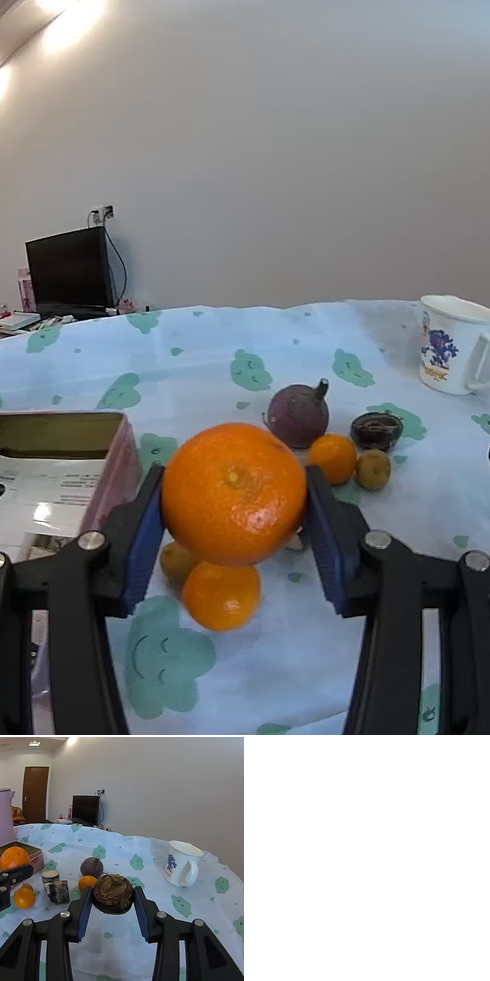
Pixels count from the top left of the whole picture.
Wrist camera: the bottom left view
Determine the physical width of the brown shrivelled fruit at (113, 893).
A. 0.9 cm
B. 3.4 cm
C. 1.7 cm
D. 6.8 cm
B
